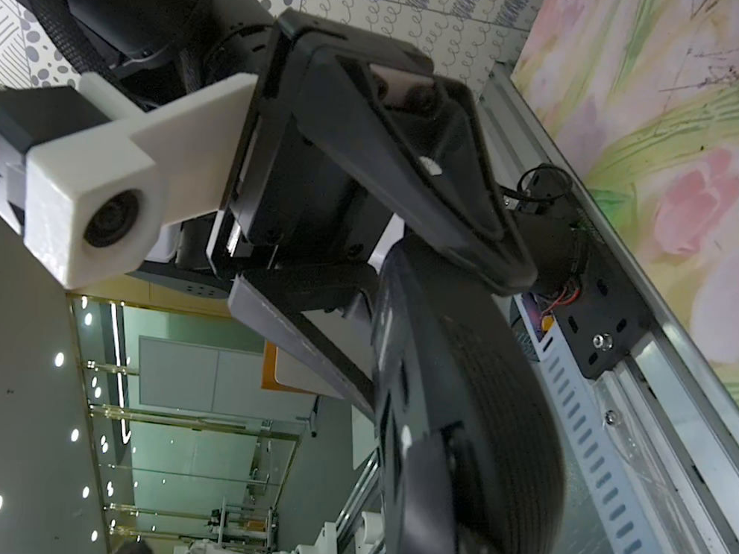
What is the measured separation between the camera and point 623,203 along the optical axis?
1.387ft

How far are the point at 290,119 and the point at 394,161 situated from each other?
0.041 m

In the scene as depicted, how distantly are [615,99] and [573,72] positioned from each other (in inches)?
2.95

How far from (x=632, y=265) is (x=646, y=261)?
0.012 m

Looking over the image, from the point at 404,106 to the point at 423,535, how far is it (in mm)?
122

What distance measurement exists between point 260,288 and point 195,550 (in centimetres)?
88.8

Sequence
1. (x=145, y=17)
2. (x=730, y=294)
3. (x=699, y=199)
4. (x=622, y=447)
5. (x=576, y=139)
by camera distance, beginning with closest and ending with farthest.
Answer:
(x=145, y=17) < (x=730, y=294) < (x=699, y=199) < (x=622, y=447) < (x=576, y=139)

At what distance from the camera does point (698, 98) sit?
37.1cm

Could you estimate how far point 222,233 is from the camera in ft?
0.665

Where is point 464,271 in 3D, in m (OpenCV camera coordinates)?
(0.024, -0.002, 0.139)

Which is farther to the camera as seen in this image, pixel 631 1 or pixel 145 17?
pixel 631 1

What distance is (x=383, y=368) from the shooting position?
0.483 ft

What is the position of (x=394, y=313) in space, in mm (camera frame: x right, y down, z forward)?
(6, 9, 136)

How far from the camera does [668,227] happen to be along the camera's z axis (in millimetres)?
379

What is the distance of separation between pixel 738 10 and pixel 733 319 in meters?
0.181

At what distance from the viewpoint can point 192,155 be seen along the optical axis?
0.526ft

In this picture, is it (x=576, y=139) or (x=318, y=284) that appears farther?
(x=576, y=139)

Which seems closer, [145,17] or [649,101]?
[145,17]

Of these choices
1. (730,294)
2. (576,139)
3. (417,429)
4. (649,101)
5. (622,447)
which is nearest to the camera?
(417,429)

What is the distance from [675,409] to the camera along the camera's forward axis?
0.352 metres

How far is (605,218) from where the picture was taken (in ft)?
1.443

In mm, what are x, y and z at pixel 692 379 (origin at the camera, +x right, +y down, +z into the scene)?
(197, 60, 346)

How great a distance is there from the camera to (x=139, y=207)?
13.4 centimetres
